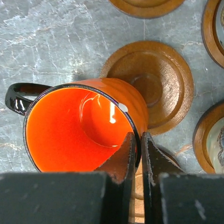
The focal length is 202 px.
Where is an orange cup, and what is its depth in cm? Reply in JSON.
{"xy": [80, 126], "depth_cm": 19.9}
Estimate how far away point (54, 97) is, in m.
0.147
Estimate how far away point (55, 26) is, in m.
0.225
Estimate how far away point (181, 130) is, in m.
0.250
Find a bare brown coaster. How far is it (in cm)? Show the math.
Position in the image: (154, 84)
Opposite edges: (123, 46), (185, 116)
Apparent size = √((185 - 123)² + (116 - 46)²) = 94 px
Physical size ≈ 10.4 cm
Distance = focal length × physical size / apparent size = 202 × 10.4 / 94 = 22.3 cm
